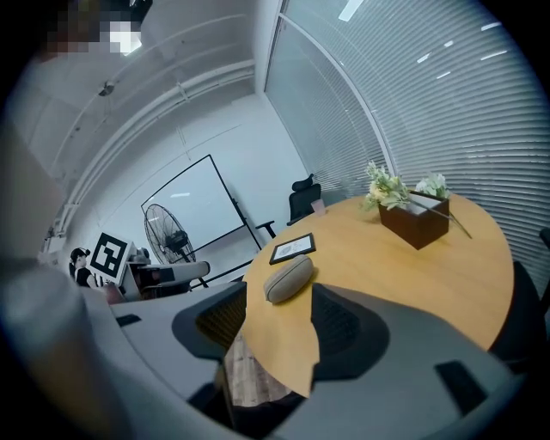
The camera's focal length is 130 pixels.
Check which of the spot at x=352, y=163 and the spot at x=222, y=241 is farther from the camera.
Looks like the spot at x=222, y=241.
Distance of the spot at x=260, y=322 from the lens?
About 0.9 feet from the camera.
What's the depth to the spot at x=249, y=200?
Roughly 5.5 feet.
Between the spot at x=291, y=138 and the spot at x=229, y=256, what's closest to the camera?
I'd say the spot at x=291, y=138.
For this image, determine the depth of the spot at x=217, y=263.
Roughly 5.8 feet.
